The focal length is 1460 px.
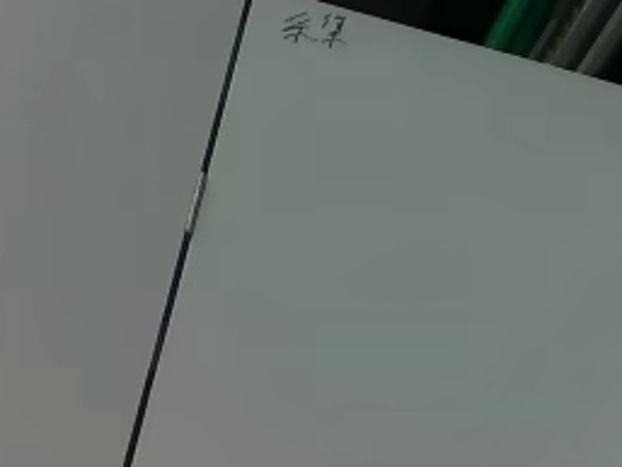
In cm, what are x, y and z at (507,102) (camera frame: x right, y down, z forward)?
(12.8, -8.6, 94.9)

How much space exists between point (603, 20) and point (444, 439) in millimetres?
1573

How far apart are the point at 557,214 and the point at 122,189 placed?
270 mm

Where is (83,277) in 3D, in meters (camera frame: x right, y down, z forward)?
(-0.125, 0.024, 0.839)

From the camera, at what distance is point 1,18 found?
897 mm

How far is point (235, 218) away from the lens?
87.4 cm

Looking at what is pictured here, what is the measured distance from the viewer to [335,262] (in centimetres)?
87.4

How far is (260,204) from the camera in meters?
0.882

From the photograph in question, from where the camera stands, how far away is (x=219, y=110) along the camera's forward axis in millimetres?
904

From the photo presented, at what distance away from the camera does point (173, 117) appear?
35.19 inches

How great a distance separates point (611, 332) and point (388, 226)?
0.500 feet

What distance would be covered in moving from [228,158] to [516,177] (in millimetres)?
183

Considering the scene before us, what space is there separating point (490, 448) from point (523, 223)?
0.150m

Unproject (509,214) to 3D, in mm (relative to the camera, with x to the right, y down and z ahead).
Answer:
(124, -12, 912)

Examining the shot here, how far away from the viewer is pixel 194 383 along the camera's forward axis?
82.6 cm

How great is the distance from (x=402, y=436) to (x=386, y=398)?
0.95 inches

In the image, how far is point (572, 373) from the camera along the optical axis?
0.873 m

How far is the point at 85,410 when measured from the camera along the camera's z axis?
0.809m
